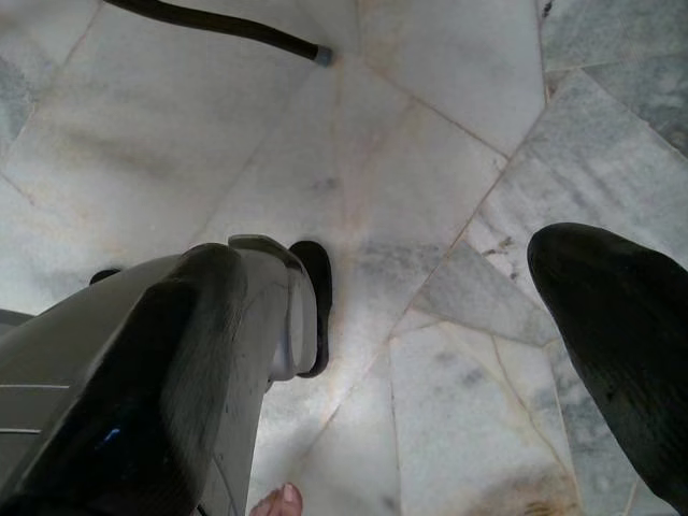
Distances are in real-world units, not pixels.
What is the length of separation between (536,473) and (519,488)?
34 mm

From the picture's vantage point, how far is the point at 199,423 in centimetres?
6.9

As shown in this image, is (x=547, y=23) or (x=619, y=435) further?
(x=547, y=23)

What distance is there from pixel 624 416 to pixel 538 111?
0.640 m

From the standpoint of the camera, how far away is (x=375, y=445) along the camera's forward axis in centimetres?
64.0

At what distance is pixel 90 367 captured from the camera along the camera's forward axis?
0.199 feet

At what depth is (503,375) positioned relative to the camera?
630 mm

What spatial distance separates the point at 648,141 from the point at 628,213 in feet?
0.351

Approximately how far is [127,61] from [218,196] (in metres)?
0.243

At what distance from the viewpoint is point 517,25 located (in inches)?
24.33

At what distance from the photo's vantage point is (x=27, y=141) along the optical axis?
0.652 metres

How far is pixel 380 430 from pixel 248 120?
495 millimetres

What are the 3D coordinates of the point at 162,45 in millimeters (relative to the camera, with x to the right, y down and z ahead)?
(-269, -306, 632)

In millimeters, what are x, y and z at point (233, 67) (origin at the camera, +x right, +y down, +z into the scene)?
(-163, -272, 627)

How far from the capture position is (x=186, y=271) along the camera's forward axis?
0.265 ft

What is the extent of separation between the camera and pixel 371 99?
62.2 centimetres

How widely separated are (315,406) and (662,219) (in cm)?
57.4

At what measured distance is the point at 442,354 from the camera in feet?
2.073

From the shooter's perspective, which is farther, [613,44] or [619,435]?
[613,44]

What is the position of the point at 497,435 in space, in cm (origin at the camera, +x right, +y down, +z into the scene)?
(22.3, 26.8, 63.2)
